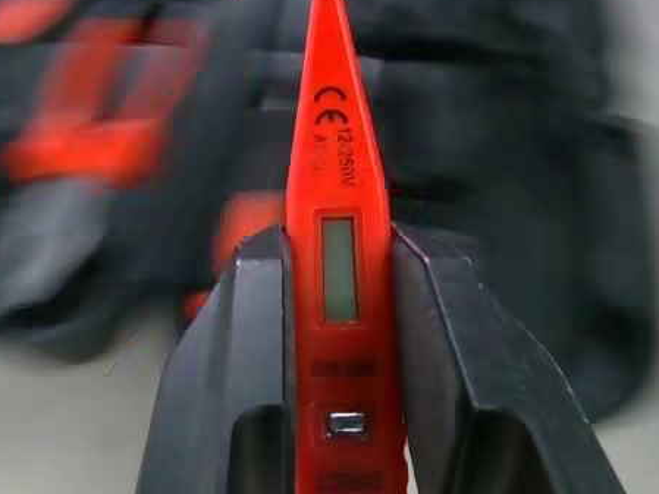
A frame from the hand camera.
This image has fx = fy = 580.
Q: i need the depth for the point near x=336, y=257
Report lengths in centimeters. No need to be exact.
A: 9
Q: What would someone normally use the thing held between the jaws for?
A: Testing for electrical voltage
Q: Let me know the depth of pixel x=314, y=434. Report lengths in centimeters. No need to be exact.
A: 8
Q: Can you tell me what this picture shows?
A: A dark gripper holds up a pointed red voltage tester with a small display window, in front of a blurry background of black and orange-red items on a pale surface.
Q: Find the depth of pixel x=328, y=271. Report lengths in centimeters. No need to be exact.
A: 9
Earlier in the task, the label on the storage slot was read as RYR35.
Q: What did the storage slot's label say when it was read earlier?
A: RYR35
